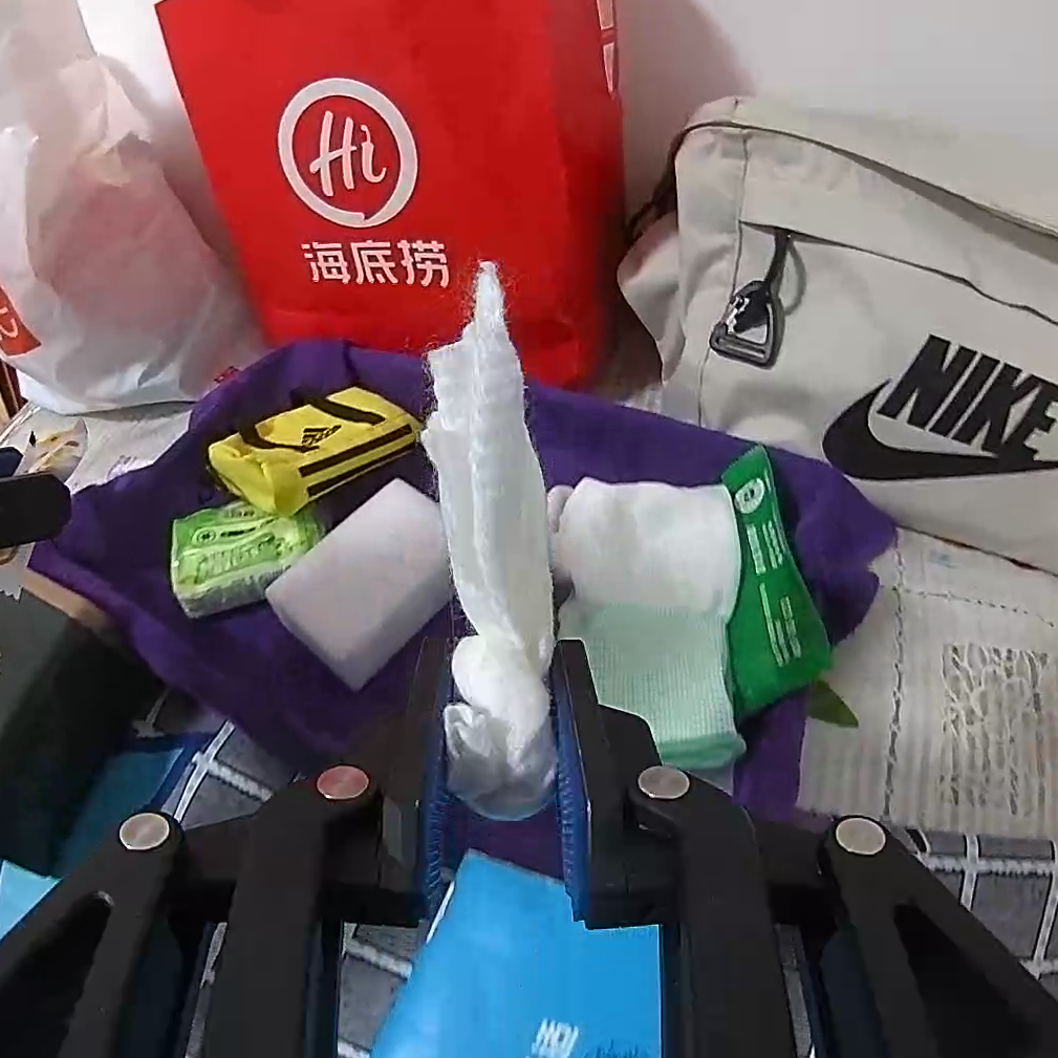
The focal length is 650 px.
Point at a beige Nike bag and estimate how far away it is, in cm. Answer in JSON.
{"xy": [951, 348], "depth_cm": 22.4}
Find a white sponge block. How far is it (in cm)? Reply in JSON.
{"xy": [369, 589], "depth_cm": 25.0}
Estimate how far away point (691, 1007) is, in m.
0.042
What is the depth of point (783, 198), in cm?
24.9
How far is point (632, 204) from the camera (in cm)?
36.5
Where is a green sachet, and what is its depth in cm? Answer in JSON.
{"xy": [778, 589], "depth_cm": 23.0}
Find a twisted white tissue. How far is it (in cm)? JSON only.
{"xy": [490, 495], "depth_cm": 11.3}
